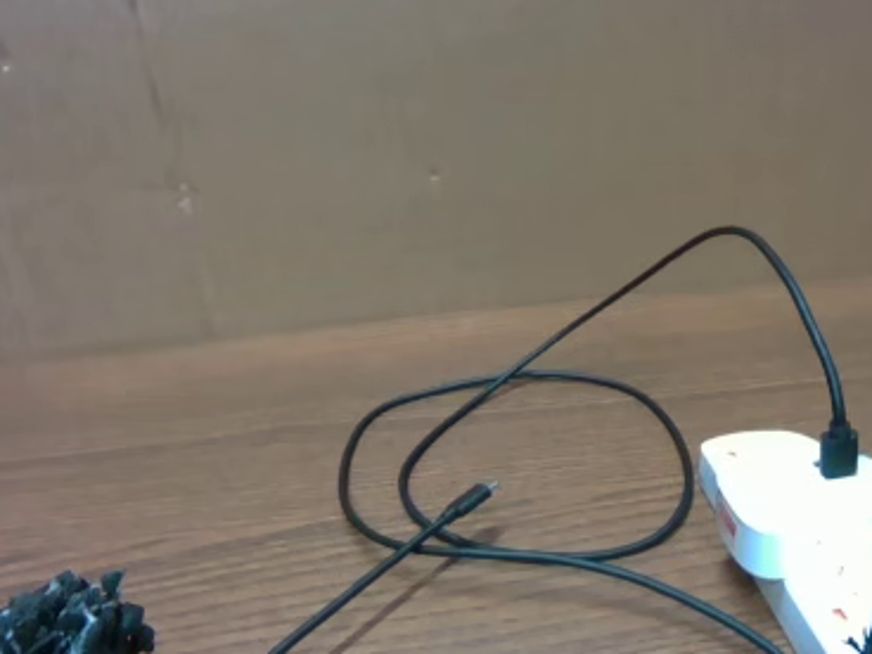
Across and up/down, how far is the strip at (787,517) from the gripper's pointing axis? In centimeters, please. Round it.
11 centimeters to the right; 12 centimeters down.
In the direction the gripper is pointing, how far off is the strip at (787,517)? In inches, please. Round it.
Approximately 7 inches.
